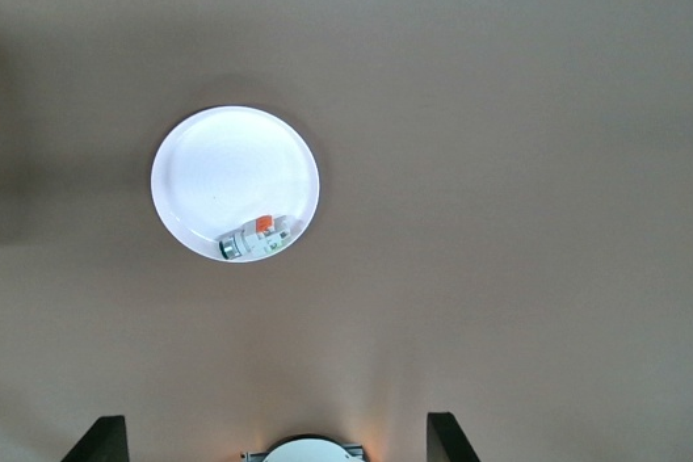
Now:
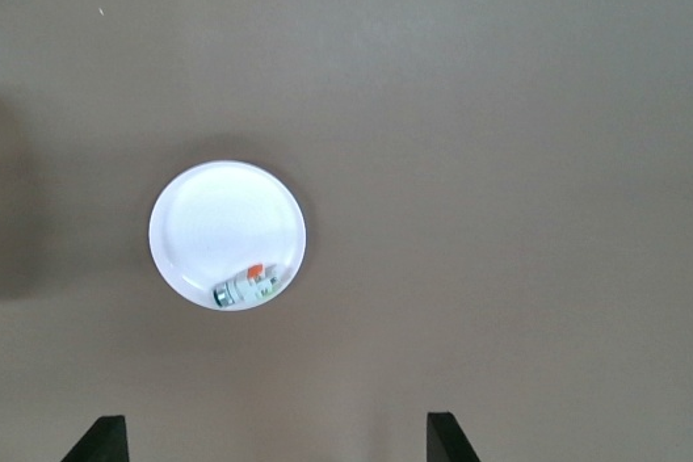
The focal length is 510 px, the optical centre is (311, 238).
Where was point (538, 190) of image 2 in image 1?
[564, 147]
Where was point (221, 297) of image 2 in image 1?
[227, 249]
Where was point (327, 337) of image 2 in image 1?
[334, 289]
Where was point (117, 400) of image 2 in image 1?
[119, 345]
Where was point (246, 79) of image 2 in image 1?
[260, 12]
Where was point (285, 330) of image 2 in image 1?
[291, 281]
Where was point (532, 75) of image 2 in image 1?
[575, 21]
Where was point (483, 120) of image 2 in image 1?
[516, 69]
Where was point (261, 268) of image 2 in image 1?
[271, 220]
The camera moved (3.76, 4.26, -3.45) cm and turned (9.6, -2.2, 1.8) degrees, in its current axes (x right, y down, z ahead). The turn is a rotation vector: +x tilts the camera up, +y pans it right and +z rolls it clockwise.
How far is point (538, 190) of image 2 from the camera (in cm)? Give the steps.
In image 1: (564, 147)
Lens distortion: small
With the camera's turn undone = (564, 147) rotated by (-9.6, 2.2, -1.8) degrees = (583, 224)
Shift in x = 583 - 538 = 45 px
Pixels from centre = 583 - 311 = 272 px
Depth = (focal length * move right - pixels from centre * move ahead) / shift = (510 * 3.76 - 272 * (-3.45)) / 45 = (1917.6 - (-938.4)) / 45 = 2856 / 45 = 63.5 cm
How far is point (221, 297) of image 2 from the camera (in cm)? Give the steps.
In image 1: (227, 249)
Lens distortion: small
With the camera's turn undone = (227, 249) rotated by (-9.6, 2.2, -1.8) degrees = (247, 338)
Shift in y = 338 - 297 = 41 px
Pixels from centre = 338 - 238 = 100 px
Depth = (focal length * move down - pixels from centre * move ahead) / shift = (510 * 4.26 - 100 * (-3.45)) / 41 = (2172.6 - (-345)) / 41 = 2517.6 / 41 = 61.4 cm
